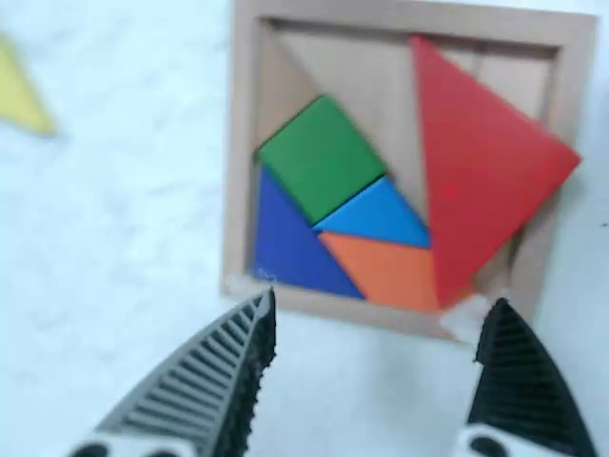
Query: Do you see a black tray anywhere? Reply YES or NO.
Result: NO
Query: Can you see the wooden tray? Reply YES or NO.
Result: YES
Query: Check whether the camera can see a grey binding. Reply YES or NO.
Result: NO
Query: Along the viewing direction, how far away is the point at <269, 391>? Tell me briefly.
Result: 20.6 centimeters or so.
